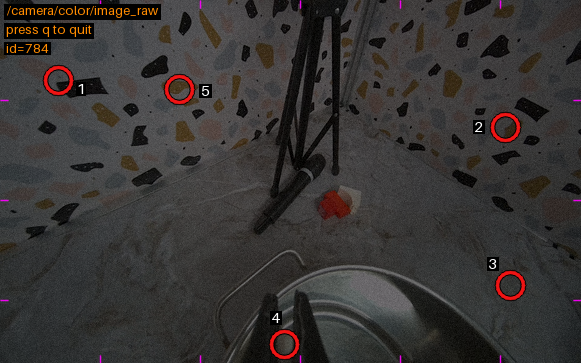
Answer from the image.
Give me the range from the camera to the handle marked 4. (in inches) 2.9 in.
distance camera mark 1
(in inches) 11.4 in.
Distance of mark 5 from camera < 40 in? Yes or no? Yes.
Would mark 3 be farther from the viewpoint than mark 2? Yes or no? No.
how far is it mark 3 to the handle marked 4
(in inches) 20.7 in.
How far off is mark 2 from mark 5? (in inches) 28.2 in.
